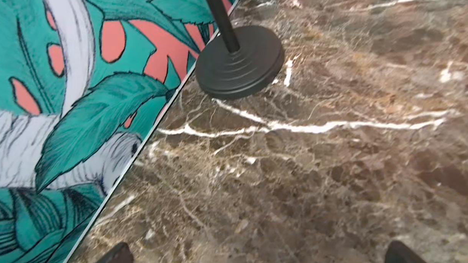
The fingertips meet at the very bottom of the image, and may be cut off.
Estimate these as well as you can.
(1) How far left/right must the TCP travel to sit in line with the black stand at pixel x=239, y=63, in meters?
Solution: Just about 0.020 m to the left.
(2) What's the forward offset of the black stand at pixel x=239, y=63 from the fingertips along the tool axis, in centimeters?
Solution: 22.2 cm in the pointing direction.
